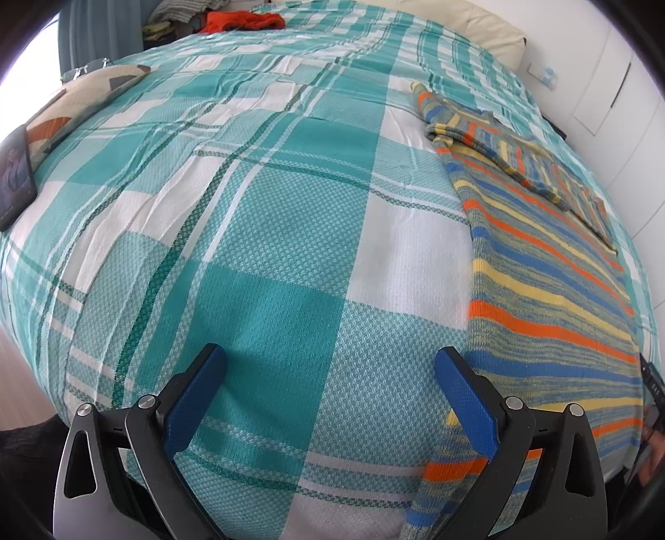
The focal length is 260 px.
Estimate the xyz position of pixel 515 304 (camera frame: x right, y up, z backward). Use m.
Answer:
(0.112, -0.017, -0.122)

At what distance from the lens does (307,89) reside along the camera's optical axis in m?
0.233

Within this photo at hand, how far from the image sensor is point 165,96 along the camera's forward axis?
0.695 feet

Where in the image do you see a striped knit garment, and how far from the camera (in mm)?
(540,286), 132 mm

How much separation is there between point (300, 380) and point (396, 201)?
0.119m

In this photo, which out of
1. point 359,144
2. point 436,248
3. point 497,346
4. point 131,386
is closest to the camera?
point 131,386

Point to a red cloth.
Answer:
(239, 20)

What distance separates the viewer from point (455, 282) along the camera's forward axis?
5.02 inches

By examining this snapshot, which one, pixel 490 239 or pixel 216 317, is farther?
pixel 490 239

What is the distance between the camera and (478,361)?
0.102m

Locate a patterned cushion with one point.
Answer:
(79,99)

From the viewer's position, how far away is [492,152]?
0.217 meters

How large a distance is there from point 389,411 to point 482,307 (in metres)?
0.070

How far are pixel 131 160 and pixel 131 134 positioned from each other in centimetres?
5.6

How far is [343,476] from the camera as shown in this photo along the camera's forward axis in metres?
0.082

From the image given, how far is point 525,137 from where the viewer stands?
291 millimetres

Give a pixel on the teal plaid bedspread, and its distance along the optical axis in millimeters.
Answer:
(270, 232), 127 millimeters

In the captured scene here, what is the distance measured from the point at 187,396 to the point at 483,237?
172 mm

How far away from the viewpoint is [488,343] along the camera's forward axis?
4.17 inches

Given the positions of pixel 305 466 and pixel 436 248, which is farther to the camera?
pixel 436 248

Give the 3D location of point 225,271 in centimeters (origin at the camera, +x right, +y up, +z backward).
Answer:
(-4.8, 0.2, -11.3)
